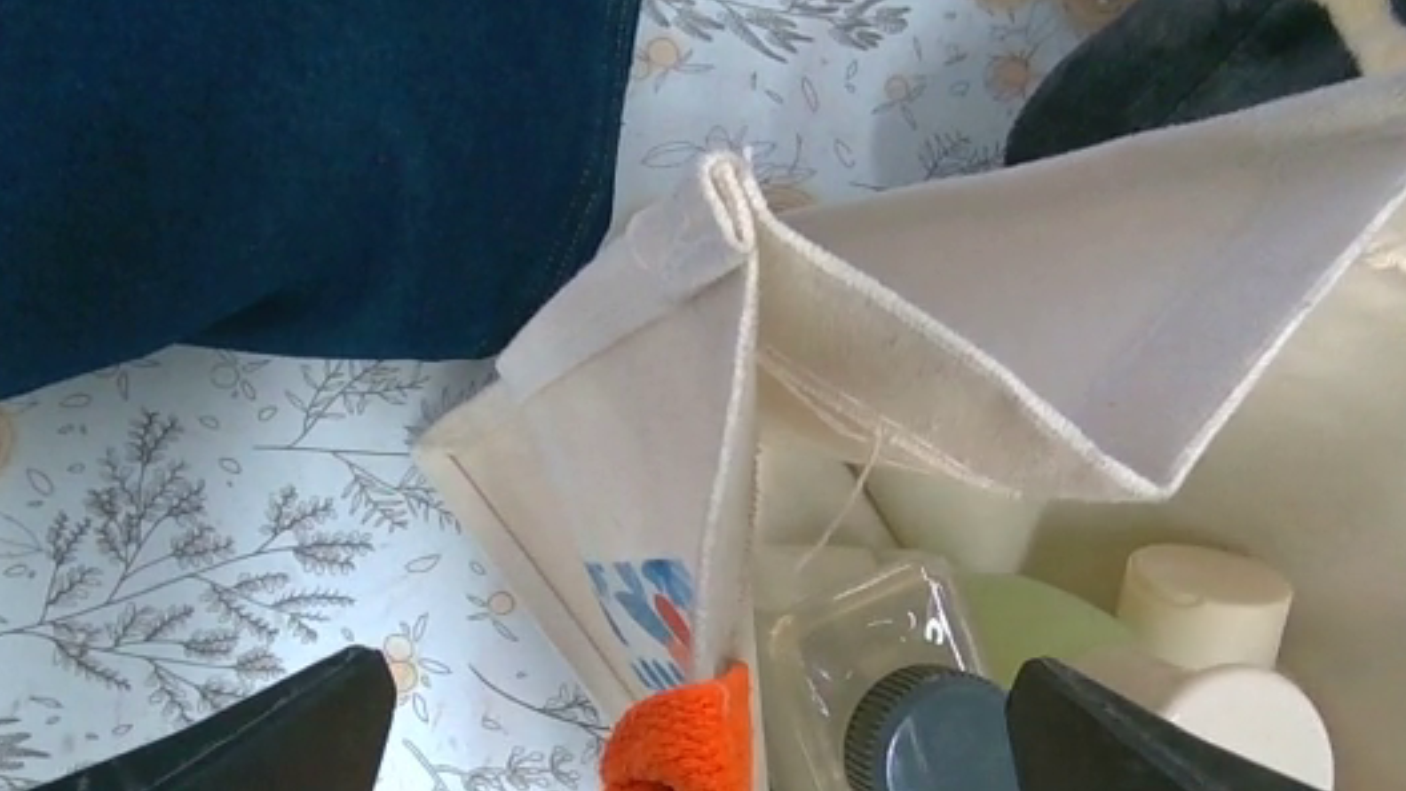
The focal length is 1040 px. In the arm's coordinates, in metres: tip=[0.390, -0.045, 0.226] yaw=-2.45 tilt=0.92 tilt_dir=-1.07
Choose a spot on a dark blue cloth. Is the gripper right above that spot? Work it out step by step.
Dark blue cloth: pixel (307, 123)
Spot straight below the gripper: (687, 676)
Offset right in the picture ≈ -0.070 m
Offset up in the picture ≈ 0.130 m
Picture right, in the arm's axes = (cos(yaw), sin(yaw)) = (cos(-2.45), sin(-2.45)) = (-0.770, -0.638)
Picture up, in the arm's axes = (-sin(yaw), cos(yaw)) = (0.638, -0.770)
Move = offset right × picture right + offset up × picture up = -0.070 × (-0.770, -0.638) + 0.130 × (0.638, -0.770) = (0.137, -0.055) m
Goal = tip + move = (0.390, -0.045) + (0.137, -0.055) = (0.527, -0.100) m
Length of the move = √(0.137² + (-0.055)²) = 0.148 m
Lined up (within 0.02 m)? 0.148 ≥ 0.02, so no
